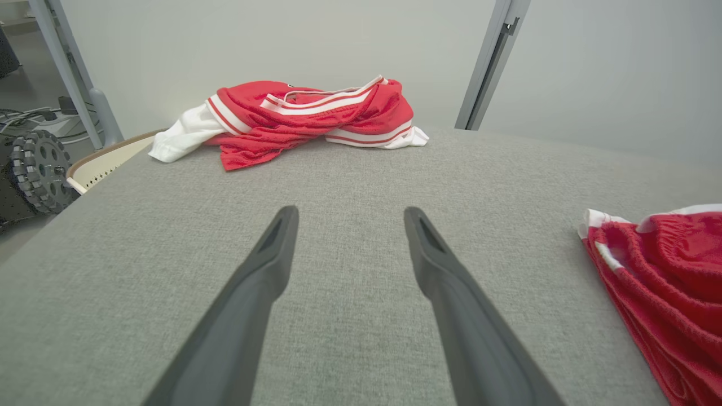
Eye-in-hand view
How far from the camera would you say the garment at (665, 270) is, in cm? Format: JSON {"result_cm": 17.6}
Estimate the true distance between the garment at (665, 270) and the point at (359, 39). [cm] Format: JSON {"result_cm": 62.8}
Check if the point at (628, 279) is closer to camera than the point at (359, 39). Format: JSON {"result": true}
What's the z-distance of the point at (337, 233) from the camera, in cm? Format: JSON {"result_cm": 21.9}
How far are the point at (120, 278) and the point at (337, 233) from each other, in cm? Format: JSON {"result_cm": 15.0}
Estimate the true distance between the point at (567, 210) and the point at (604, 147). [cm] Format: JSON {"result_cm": 63.6}
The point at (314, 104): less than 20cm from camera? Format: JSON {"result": false}
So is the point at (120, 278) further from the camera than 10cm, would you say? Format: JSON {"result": true}
